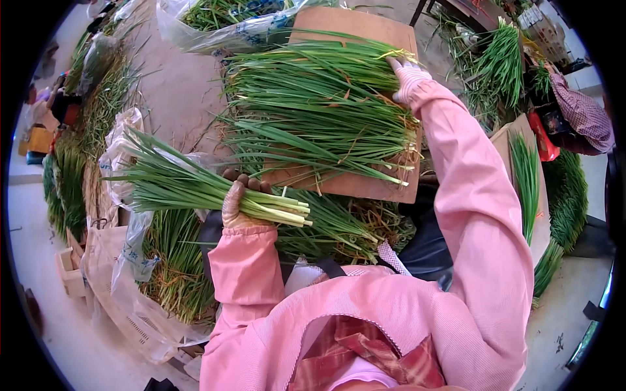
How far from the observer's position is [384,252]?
45.9cm

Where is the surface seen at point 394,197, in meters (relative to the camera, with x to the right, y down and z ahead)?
(0.173, -0.002, 0.416)

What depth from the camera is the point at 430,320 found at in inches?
5.69

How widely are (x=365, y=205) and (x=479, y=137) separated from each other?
383mm

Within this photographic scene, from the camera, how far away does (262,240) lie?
0.974ft

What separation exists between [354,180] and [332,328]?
0.941 ft

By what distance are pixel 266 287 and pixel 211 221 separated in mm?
162

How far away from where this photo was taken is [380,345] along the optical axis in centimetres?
11.3

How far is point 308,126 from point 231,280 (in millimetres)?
325

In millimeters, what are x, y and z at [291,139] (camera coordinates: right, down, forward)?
(-48, -117, 388)

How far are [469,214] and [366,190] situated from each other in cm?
23.5

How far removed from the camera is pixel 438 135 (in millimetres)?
271

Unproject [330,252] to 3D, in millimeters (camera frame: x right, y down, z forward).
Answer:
(41, 149, 540)

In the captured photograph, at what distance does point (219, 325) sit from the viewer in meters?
0.28

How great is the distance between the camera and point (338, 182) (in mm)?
412

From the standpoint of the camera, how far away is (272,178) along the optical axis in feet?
1.36

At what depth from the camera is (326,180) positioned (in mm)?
410
